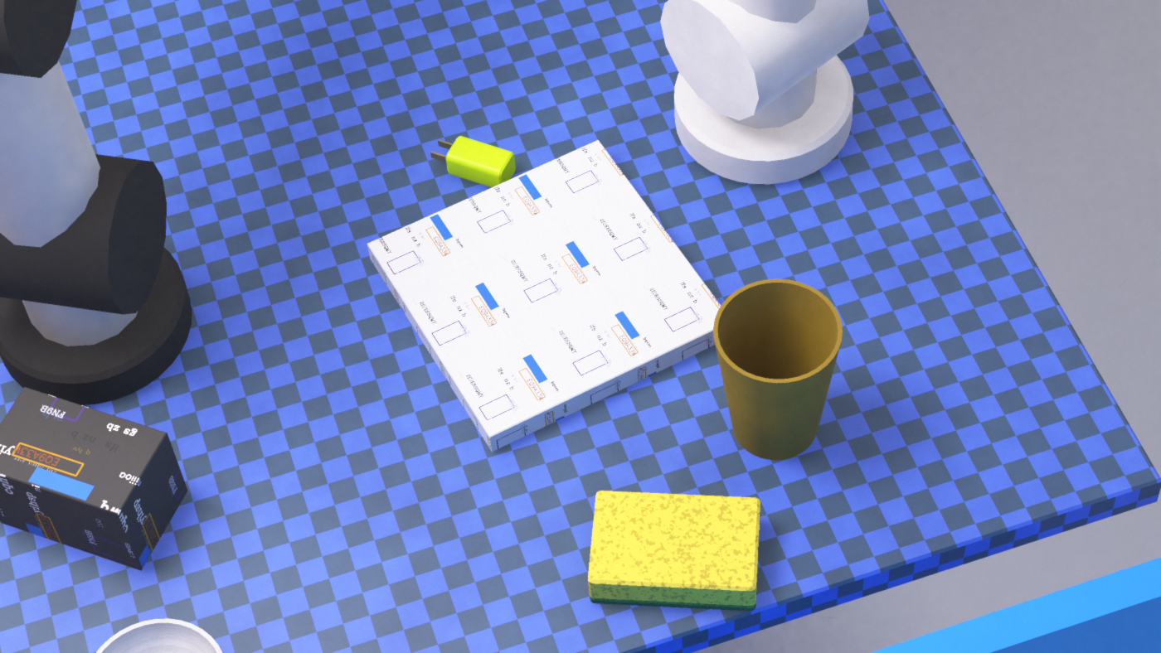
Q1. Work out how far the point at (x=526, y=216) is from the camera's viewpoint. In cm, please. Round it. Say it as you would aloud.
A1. one hundred seventy centimetres

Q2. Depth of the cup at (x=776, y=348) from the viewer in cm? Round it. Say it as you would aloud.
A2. one hundred fifty-nine centimetres

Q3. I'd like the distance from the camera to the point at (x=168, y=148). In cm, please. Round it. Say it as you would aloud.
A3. one hundred seventy-nine centimetres

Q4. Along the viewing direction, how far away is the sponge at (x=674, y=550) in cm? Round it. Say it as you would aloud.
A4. one hundred fifty-two centimetres

